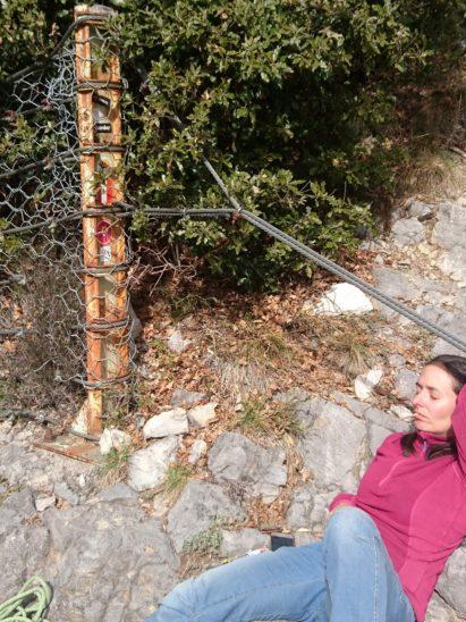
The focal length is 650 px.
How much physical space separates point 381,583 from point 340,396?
3.92ft

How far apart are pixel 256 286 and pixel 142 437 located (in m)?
1.13

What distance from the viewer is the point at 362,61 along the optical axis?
349cm

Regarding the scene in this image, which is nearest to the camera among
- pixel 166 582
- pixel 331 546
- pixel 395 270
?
pixel 331 546

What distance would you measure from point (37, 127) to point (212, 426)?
1.82 metres

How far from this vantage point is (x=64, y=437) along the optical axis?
3527 mm

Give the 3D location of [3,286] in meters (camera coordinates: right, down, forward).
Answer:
(-1.31, -0.14, 3.69)

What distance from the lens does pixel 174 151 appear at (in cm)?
318

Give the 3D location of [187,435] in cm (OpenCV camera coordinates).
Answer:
(-24, 64, 337)

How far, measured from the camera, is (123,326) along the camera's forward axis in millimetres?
3333

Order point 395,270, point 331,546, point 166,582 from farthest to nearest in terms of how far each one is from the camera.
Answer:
1. point 395,270
2. point 166,582
3. point 331,546

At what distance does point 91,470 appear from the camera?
334cm

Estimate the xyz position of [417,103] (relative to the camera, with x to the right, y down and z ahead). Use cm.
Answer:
(141, -159, 494)

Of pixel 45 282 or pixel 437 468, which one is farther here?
pixel 45 282

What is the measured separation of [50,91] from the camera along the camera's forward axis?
324 centimetres

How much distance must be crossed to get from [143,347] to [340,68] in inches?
72.0

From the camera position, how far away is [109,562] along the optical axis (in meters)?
2.97

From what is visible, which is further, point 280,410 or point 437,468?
point 280,410

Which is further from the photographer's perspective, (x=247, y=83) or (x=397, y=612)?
(x=247, y=83)

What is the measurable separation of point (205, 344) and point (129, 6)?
181 centimetres

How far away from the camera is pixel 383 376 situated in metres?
3.50

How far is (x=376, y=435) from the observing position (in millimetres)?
3246

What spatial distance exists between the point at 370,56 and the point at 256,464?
2191 mm
